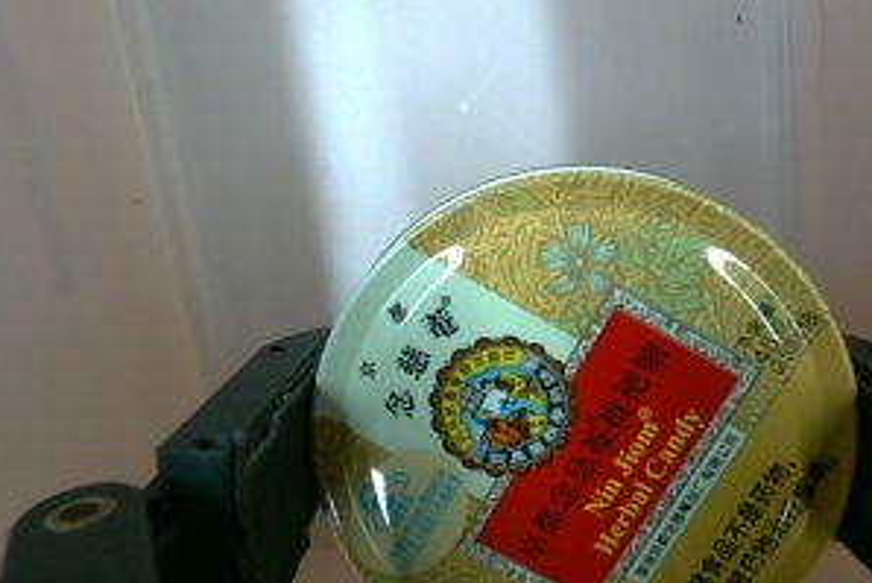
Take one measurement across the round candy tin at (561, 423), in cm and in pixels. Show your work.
Physical size ≈ 6.7 cm
Edges: (314, 423), (852, 423)
Size in the image = 852 − 314 = 538 px
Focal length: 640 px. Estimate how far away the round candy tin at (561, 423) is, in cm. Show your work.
Distance from the camera = focal length × physical size ÷ size in the image = 640 × 6.7 ÷ 538 = 8.0 cm
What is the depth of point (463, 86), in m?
0.141
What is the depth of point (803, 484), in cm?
7.9
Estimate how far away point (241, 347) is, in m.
0.153
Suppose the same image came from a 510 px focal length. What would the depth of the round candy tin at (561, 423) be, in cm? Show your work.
Distance from the camera = focal length × physical size ÷ size in the image = 510 × 6.7 ÷ 538 = 6.4 cm
